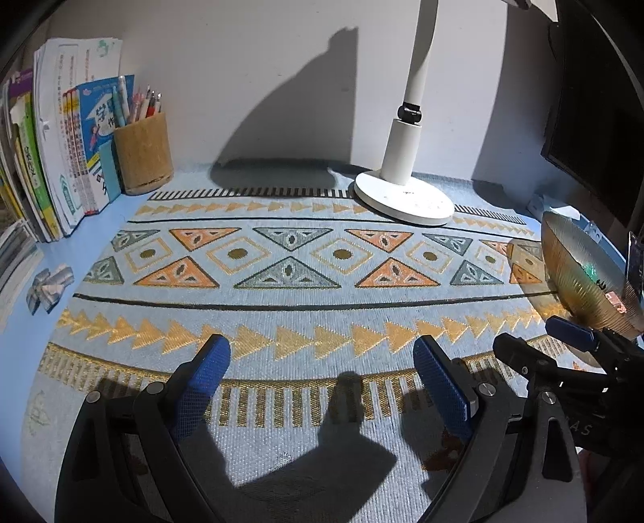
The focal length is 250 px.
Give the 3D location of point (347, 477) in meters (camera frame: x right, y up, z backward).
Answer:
(0.015, -0.111, -0.096)

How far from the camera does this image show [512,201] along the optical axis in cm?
46.5

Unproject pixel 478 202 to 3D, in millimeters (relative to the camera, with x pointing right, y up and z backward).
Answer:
(323, 135, -414)

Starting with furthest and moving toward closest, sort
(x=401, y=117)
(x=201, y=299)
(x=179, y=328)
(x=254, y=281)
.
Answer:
(x=401, y=117), (x=254, y=281), (x=201, y=299), (x=179, y=328)

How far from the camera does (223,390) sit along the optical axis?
0.422 ft

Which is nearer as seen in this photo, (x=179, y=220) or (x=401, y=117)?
(x=179, y=220)

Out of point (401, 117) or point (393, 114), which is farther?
point (393, 114)

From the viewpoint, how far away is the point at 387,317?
0.186 meters

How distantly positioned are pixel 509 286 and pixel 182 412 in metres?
0.318

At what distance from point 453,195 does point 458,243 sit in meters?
0.186

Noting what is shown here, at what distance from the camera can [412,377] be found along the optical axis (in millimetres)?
147

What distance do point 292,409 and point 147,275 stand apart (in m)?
0.173

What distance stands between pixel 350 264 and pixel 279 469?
0.179 m

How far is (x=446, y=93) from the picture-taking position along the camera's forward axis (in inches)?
12.46

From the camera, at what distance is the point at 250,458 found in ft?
0.326

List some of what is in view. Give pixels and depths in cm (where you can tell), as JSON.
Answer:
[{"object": "dark monitor", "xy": [596, 121]}, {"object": "cork pen holder", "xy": [143, 155], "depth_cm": 28.1}]

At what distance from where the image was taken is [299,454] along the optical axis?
10.5 centimetres

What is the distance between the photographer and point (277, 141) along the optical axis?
37.6 cm
